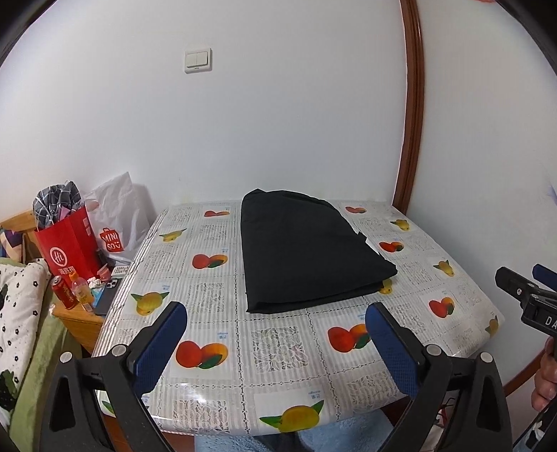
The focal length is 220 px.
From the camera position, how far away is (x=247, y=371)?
0.840 ft

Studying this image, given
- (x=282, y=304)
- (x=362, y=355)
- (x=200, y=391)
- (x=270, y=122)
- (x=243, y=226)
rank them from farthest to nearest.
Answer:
(x=270, y=122)
(x=243, y=226)
(x=282, y=304)
(x=362, y=355)
(x=200, y=391)

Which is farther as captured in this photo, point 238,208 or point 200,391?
point 238,208

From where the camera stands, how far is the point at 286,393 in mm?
228

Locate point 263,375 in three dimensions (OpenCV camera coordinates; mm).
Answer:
(-20, 206, 252)

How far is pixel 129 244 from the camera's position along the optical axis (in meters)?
0.653

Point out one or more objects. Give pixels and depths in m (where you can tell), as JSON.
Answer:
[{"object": "small orange bottle", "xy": [82, 291]}, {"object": "double light switch", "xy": [198, 60], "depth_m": 0.535}, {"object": "table", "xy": [279, 357], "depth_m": 0.279}, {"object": "red can", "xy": [64, 291]}, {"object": "red paper bag", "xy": [66, 247]}, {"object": "white shopping bag", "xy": [115, 222], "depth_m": 0.599}]

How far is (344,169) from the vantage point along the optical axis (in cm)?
80.0

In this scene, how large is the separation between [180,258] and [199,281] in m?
0.106

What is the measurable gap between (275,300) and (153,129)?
26.88 inches

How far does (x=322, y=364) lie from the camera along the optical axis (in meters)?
0.269

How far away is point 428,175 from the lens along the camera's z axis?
28.10 inches

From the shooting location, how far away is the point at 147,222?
73.2 centimetres

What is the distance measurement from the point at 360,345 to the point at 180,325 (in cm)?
30.7

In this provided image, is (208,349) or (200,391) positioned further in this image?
(208,349)

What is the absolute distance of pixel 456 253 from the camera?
0.581 meters

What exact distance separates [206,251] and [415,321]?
483 millimetres

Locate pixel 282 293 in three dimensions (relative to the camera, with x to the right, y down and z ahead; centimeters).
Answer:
(0.6, 11.3, 35.7)
